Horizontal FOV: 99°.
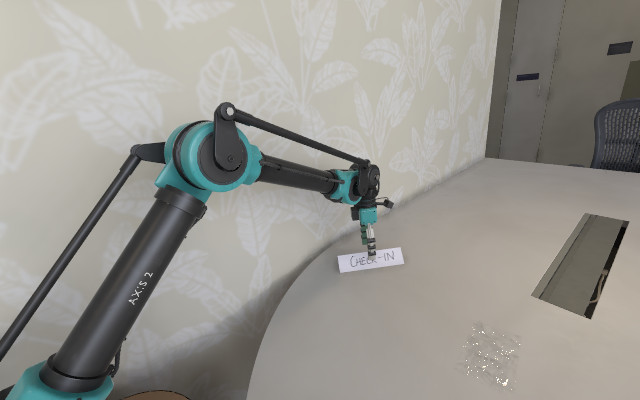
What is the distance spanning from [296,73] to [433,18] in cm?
77.0

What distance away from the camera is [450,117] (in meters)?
1.459

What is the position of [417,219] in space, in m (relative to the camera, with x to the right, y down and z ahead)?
(0.416, 0.083, 1.180)

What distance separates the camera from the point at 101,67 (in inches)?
21.73

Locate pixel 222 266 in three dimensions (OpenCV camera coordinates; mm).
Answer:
(-288, 197, 817)

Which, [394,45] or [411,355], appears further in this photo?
[394,45]

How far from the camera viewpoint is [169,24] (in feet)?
1.988

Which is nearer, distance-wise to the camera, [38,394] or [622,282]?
[38,394]

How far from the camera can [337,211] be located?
1075 mm

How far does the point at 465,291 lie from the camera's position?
0.769 m

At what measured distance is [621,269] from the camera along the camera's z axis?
0.774 metres

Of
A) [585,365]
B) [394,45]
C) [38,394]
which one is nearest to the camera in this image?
[38,394]

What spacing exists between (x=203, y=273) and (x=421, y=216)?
887 millimetres

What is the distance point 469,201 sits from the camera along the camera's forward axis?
1276 millimetres

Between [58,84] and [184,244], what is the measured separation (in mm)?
419

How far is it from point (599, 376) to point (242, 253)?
0.854 m

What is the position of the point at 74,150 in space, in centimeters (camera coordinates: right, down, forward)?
(-49.2, -9.9, 55.4)

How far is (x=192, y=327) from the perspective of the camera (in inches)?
31.50

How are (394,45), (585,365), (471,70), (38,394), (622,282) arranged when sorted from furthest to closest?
(471,70)
(394,45)
(622,282)
(585,365)
(38,394)

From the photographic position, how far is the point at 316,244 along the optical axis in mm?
1042

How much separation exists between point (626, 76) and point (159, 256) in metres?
3.877

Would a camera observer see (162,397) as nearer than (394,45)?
Yes

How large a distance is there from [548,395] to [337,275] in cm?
54.7
